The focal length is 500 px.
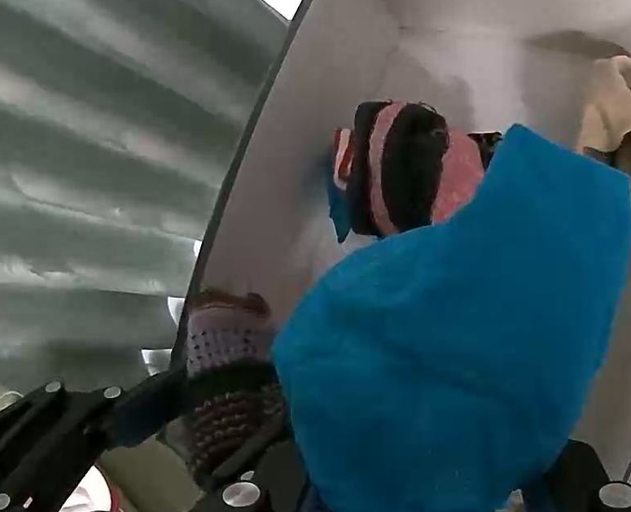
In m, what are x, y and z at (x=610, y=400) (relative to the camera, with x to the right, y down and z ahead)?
(0.143, 0.073, 0.210)

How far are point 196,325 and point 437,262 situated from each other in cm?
12.0

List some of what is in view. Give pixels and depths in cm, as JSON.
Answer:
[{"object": "bright blue cloth", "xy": [450, 350], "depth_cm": 7.9}]

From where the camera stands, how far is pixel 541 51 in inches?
9.94

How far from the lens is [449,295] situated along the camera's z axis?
8.1cm

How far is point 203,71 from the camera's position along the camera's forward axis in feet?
2.401

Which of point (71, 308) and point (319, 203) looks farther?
point (71, 308)

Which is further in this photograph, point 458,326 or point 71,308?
point 71,308

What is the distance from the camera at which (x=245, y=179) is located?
234mm

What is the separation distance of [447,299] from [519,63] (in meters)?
0.234

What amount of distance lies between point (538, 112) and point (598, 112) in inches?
2.76

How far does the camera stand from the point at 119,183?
76.4 cm

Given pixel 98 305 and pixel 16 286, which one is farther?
pixel 98 305

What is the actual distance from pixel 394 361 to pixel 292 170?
0.192 meters

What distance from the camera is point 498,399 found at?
0.076 meters

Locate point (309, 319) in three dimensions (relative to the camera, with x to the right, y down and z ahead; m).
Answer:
(-0.001, 0.012, 0.097)

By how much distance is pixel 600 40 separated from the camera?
0.219 metres

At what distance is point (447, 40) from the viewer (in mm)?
283
